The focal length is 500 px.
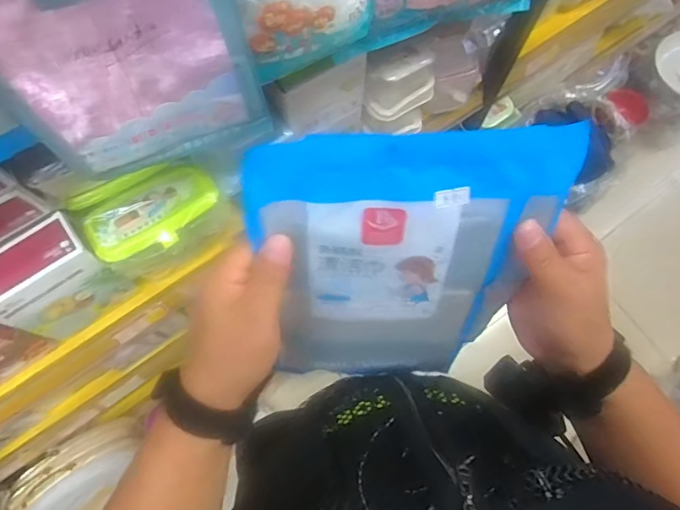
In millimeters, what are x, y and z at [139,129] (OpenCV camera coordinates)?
(-176, -110, 436)

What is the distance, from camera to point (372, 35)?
54.6cm

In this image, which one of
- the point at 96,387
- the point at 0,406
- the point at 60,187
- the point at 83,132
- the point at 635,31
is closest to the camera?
the point at 83,132

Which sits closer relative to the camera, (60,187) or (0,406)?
(60,187)

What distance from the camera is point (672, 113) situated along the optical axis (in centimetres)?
148.6

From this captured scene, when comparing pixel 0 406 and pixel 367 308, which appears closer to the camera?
pixel 367 308

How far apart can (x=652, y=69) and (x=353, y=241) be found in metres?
1.547

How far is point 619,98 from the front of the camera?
5.267 ft

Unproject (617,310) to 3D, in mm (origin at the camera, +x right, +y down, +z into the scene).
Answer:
(865, 172, 1544)

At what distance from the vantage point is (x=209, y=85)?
425 millimetres

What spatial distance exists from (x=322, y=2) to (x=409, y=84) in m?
0.346

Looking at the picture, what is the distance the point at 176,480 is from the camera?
0.313m

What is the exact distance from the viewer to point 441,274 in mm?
343

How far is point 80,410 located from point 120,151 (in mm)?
824

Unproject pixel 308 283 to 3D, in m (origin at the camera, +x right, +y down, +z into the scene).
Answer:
(-0.022, 0.020, 0.353)

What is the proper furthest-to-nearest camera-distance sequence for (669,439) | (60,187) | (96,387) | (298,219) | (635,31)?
(635,31)
(96,387)
(60,187)
(669,439)
(298,219)

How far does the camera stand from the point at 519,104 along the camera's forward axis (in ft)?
3.833

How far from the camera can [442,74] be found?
790 mm

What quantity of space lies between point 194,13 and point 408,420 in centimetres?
32.8

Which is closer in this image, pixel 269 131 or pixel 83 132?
pixel 83 132

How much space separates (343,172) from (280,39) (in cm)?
21.6

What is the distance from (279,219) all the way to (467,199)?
114 mm

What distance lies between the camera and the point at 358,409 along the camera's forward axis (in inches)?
15.35
